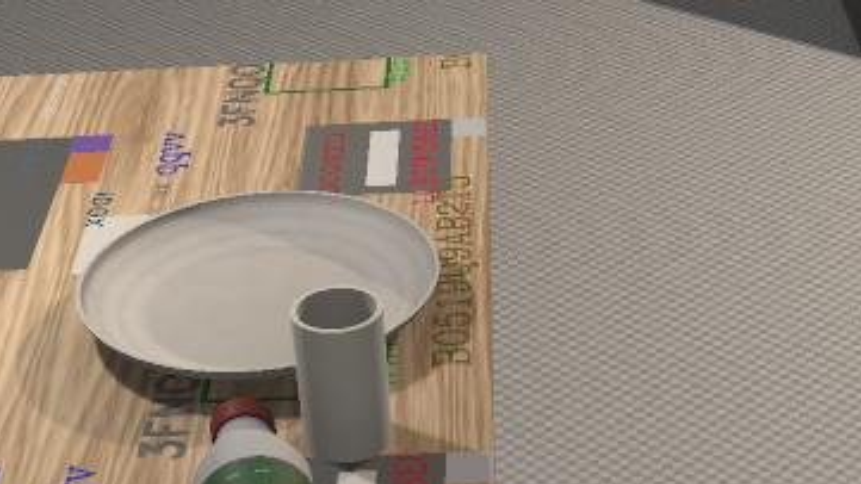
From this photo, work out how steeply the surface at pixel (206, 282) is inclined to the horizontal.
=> 0°
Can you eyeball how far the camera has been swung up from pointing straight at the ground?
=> 62°
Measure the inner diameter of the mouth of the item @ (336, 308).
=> 3.7 centimetres
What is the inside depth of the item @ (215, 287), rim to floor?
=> 2.0 centimetres
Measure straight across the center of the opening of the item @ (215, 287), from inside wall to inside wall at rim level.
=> 18.7 centimetres
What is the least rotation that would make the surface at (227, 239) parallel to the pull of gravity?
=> 68°
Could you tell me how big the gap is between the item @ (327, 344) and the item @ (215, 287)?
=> 1.7 centimetres
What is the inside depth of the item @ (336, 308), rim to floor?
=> 6.6 centimetres
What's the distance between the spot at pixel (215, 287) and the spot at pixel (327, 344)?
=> 19.5 centimetres
